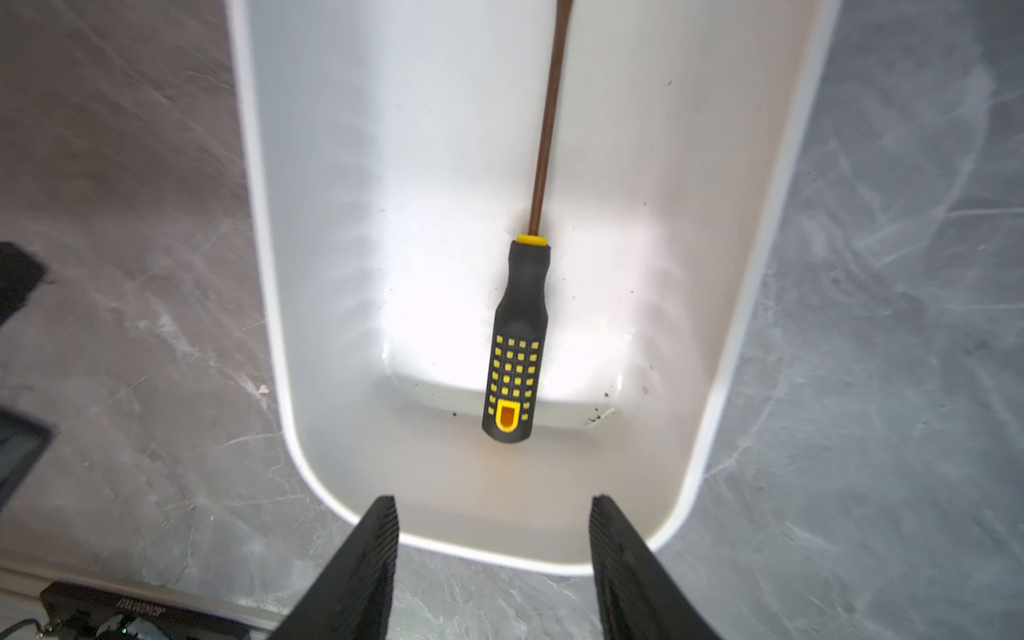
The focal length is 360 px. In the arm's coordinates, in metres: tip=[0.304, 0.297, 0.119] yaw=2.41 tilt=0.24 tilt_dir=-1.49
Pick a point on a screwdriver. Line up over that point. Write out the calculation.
Screwdriver: pixel (520, 316)
Spot straight below the gripper: (525, 374)
Error right in the image ≈ -0.004 m
Error up in the image ≈ 0.025 m
Image right, in the arm's axes = (cos(yaw), sin(yaw)) = (cos(2.41), sin(2.41)) = (-0.744, 0.668)
Image up, in the arm's axes = (-sin(yaw), cos(yaw)) = (-0.668, -0.744)
Move = error right × image right + error up × image up = -0.004 × (-0.744, 0.668) + 0.025 × (-0.668, -0.744) = (-0.014, -0.021) m
New position = tip + move = (0.304, 0.297) + (-0.014, -0.021) = (0.290, 0.276) m
Distance to move = √((-0.014)² + (-0.021)²) = 0.025 m
Lined up before the move (within 0.02 m)? 0.025 ≥ 0.02, so no
